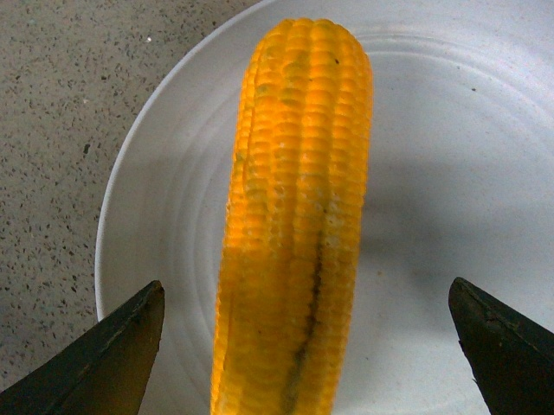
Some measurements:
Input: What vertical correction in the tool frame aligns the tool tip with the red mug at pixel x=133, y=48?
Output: I'd need a view that shows the red mug, and this one doesn't.
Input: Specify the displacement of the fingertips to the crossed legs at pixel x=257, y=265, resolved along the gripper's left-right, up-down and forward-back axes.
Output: I don't see the crossed legs anywhere in the frame.
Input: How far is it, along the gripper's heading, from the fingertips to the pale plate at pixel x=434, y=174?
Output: Still 5.8 centimetres.
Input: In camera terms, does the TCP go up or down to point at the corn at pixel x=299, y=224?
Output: Move up in the image.
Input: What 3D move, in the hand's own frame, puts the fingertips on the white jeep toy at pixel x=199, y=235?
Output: I can't tell, because I don't see any white jeep toy.
